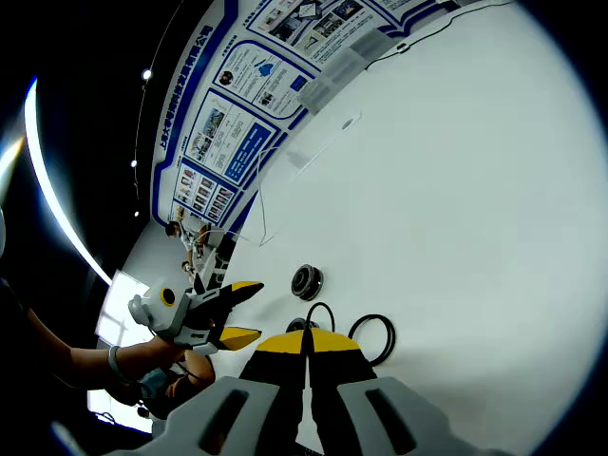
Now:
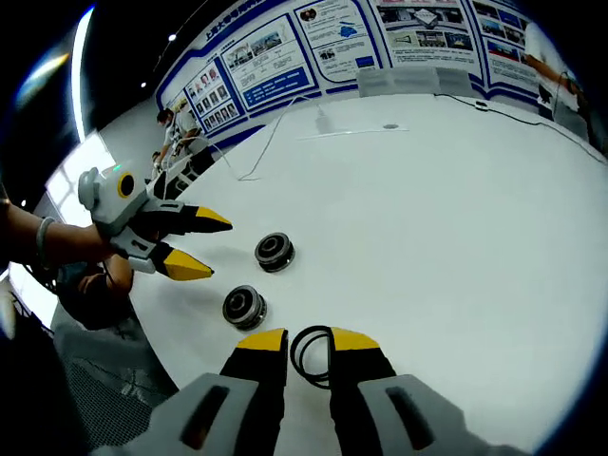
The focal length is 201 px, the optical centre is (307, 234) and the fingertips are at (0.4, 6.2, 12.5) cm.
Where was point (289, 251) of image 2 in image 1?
[317, 275]
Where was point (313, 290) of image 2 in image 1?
[347, 293]
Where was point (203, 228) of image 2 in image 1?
[243, 297]
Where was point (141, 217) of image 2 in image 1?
[191, 314]
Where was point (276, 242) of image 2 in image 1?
[303, 273]
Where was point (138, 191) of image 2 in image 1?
[179, 297]
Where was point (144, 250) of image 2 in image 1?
[202, 337]
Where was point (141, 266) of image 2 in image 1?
[205, 350]
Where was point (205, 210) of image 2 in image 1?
[238, 283]
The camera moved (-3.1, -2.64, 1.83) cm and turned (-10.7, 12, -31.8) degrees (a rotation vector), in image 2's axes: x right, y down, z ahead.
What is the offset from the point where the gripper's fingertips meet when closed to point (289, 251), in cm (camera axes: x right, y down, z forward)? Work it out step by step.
Same point in image 1: (317, 275)
Lens distortion: small
Corrected for the turn = (317, 275) rotated by (10.7, -12, 31.8) degrees = (264, 227)
Parallax in x = 264 - 289 = -25 px
Pixels from centre = 264 - 307 = -43 px
Depth = (focal length * move right - pixels from centre * move ahead) / parallax = (201 * (-3.1) - (-43) * 1.83) / (-25) = (-623.1 - (-78.69)) / (-25) = -544.41 / (-25) = 21.8 cm
Right of the camera = (x - centre x) * depth / focal length = (289 - 307) * 21.8 / 201 = -2.0 cm
Down from the camera = (y - centre y) * depth / focal length = (251 - 234) * 21.8 / 201 = 1.8 cm
Offset = (right, down, depth) - fingertips = (-2.0, 1.8, 21.8) - (0.4, 6.2, 12.5) = (-2.4, -4.4, 9.3) cm
If I closed now, would that point be between the fingertips? no
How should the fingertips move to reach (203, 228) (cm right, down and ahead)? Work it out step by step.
Same point in image 1: (243, 297)
Lens distortion: too large to triangulate
Estimated depth: about 22.0 cm
Right of the camera: about -12.5 cm
Down from the camera: about -0.8 cm
Offset = (right, down, depth) - fingertips = (-12.5, -0.8, 22.0) - (0.4, 6.2, 12.5) = (-12.9, -7.0, 9.5) cm
If I closed now, would that point be between the fingertips? no
